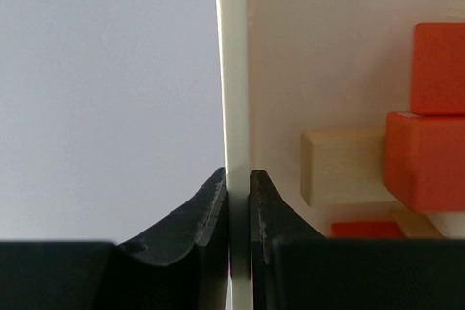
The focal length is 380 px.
If a reach ended at the tan block at pixel (341, 158) instead of the red cube at pixel (447, 163), which way must the arm go to fix it, left or right? right
Which direction would be a mistaken instruction for sliding from the tan block at pixel (341, 158) over to the red cube at pixel (447, 163) in this image, left or right? left
